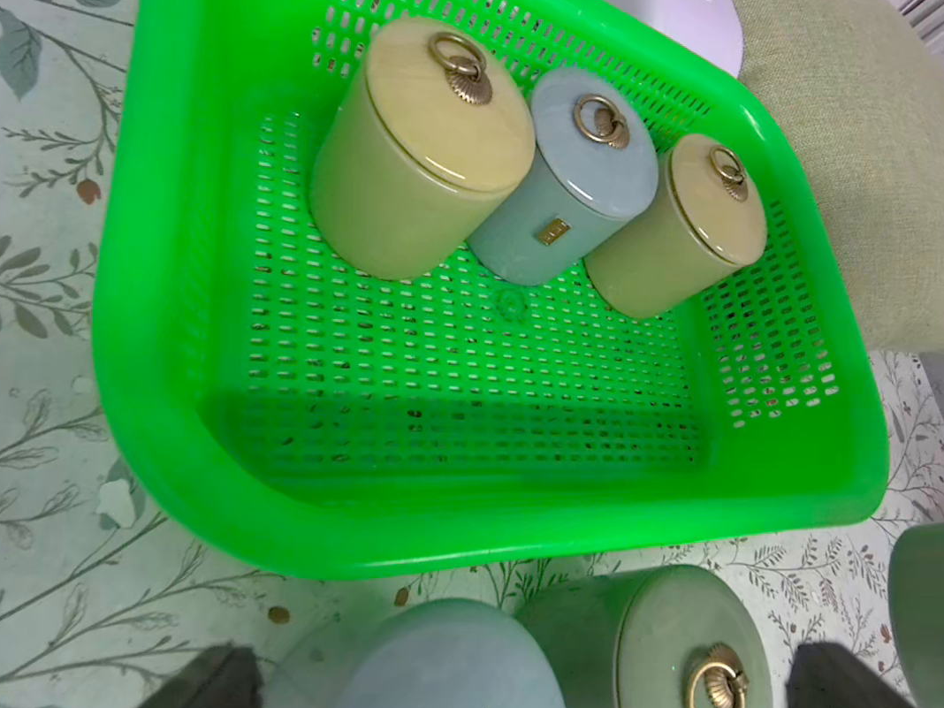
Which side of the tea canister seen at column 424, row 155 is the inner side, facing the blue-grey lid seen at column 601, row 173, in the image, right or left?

right

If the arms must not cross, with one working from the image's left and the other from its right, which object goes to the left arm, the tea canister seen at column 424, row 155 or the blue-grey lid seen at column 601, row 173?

the tea canister

